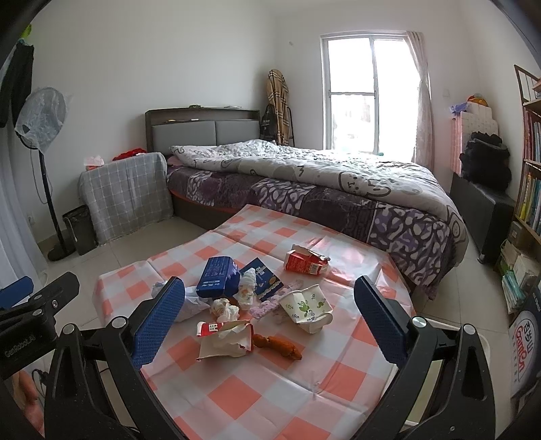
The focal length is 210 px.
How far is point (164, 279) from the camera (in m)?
0.44
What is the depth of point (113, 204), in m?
1.10
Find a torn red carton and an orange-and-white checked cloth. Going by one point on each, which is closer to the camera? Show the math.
Torn red carton: at (301, 260), depth ≈ 45.7 cm
Orange-and-white checked cloth: at (262, 394), depth ≈ 21.4 cm
Comparison: 21.4 < 45.7
Closer: orange-and-white checked cloth
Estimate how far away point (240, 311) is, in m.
0.37
